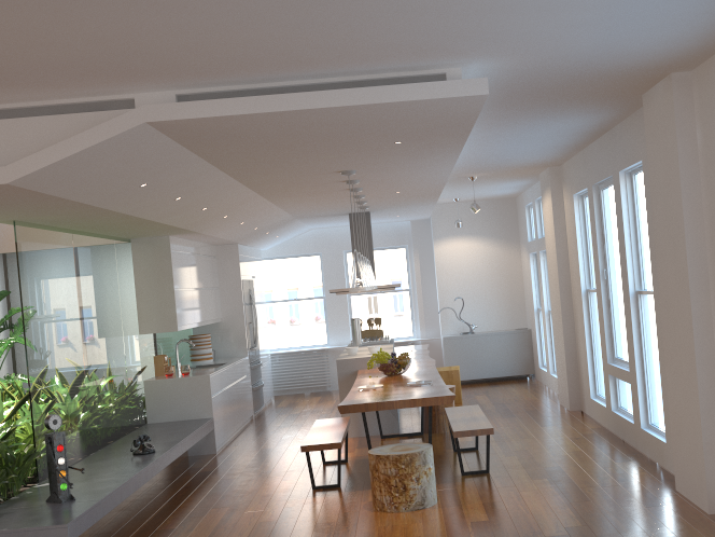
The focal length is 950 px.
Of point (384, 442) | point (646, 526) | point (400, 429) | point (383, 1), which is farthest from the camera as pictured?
point (400, 429)

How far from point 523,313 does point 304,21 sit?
423 inches

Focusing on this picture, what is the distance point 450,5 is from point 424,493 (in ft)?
12.2

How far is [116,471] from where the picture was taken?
720 cm

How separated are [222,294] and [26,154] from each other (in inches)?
286

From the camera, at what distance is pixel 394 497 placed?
6562mm

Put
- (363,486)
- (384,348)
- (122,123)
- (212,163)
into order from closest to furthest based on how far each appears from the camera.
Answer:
(122,123) → (212,163) → (363,486) → (384,348)

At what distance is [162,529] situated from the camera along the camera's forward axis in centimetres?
679

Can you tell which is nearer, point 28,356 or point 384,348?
point 28,356

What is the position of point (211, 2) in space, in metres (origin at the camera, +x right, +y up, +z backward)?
(-0.55, 1.01, -3.73)

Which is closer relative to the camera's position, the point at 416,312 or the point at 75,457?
the point at 75,457

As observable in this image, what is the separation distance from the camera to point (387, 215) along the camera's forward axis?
1322 cm

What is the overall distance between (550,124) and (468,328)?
285 inches

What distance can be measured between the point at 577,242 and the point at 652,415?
2632 mm

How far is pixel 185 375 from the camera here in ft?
33.1

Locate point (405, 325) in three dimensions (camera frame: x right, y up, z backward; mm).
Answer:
(758, -892, -15025)

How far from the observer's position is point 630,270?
7734 mm

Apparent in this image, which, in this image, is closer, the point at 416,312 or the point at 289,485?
the point at 289,485

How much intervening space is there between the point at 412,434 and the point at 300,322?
558cm

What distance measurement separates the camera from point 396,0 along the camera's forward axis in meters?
3.86

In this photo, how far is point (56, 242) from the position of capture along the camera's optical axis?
7851 mm

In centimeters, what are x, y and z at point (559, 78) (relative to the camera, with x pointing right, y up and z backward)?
(120, 113, -563)

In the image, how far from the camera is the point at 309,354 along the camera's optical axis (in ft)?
49.2
